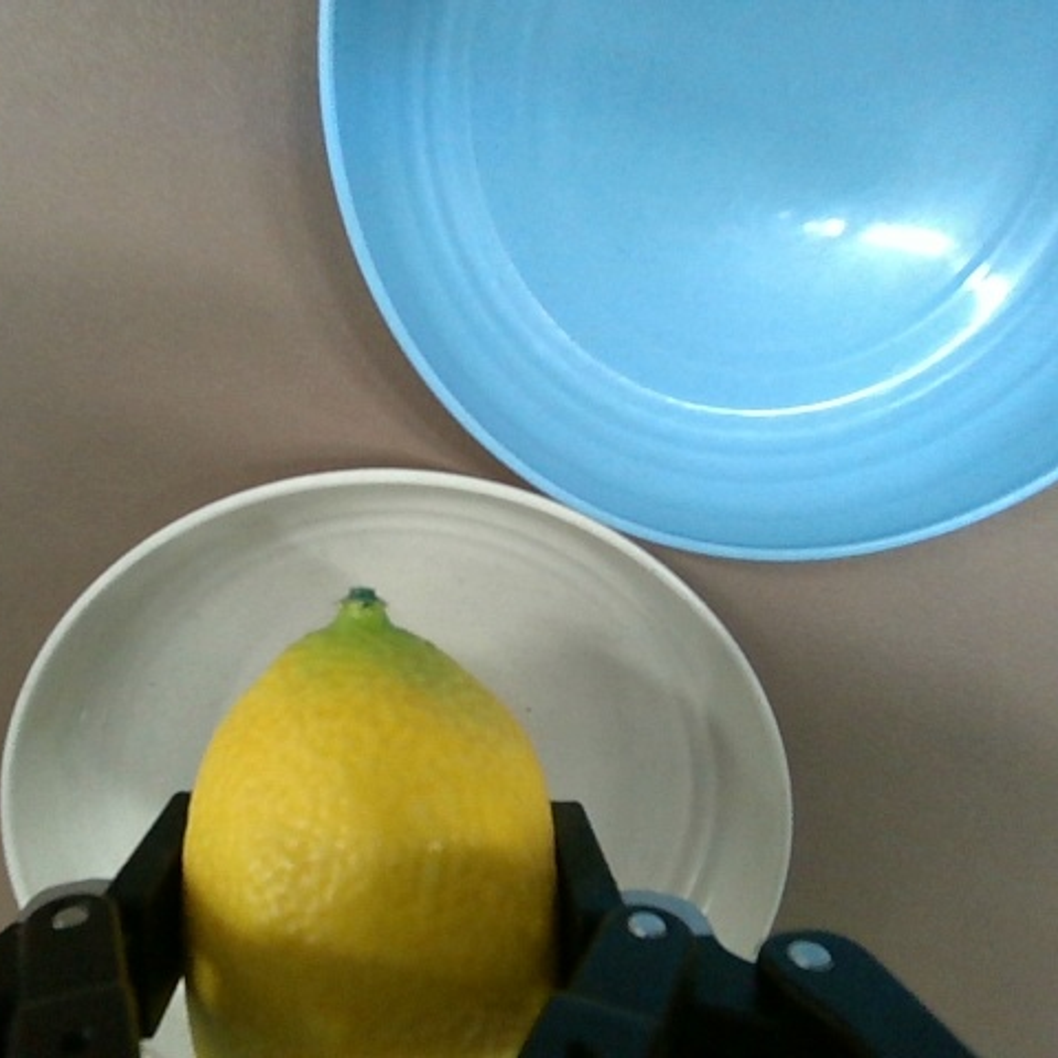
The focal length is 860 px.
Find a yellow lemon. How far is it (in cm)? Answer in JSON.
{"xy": [369, 836], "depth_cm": 10.8}
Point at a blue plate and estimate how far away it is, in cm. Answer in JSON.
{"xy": [765, 276], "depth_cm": 19.2}
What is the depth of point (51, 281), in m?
0.197
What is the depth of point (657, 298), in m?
0.193
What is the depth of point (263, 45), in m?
0.182
